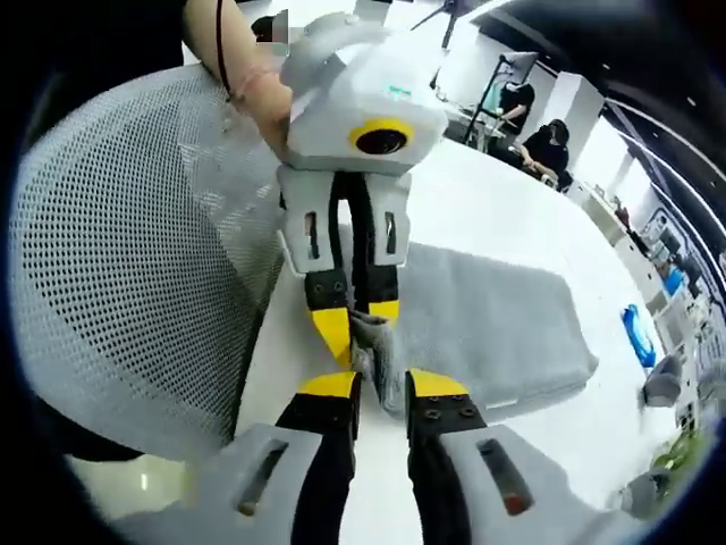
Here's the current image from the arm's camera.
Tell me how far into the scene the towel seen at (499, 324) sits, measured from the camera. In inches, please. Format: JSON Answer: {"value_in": 9.0}
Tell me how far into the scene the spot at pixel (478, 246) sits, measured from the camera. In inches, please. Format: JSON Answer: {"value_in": 12.5}
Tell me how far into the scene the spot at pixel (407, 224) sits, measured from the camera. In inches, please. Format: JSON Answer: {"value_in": 6.0}
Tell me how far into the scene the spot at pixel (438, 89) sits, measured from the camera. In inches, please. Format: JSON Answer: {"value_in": 103.0}
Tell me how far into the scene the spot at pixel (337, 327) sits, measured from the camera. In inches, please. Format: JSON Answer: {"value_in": 5.3}
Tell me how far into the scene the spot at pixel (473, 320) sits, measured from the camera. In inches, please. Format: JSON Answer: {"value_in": 8.8}
